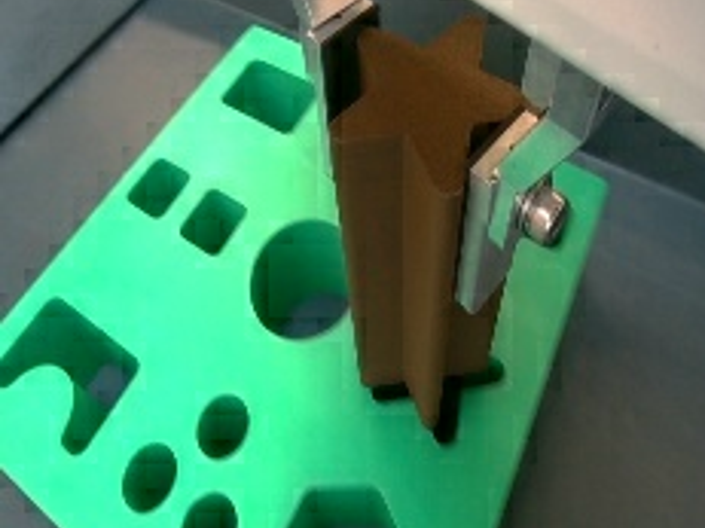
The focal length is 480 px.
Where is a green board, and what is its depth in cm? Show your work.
Pixel: (157, 407)
Edge pixels: (43, 274), (512, 483)
Span in the image = √((512 − 43)² + (483 − 274)²) = 513 px
Physical span ≈ 23.1 cm
Depth = focal length × physical span ÷ span in the image = 480 × 23.1 ÷ 513 = 21.6 cm
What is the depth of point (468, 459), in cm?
18.7
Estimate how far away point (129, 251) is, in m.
0.24
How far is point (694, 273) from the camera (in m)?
0.28
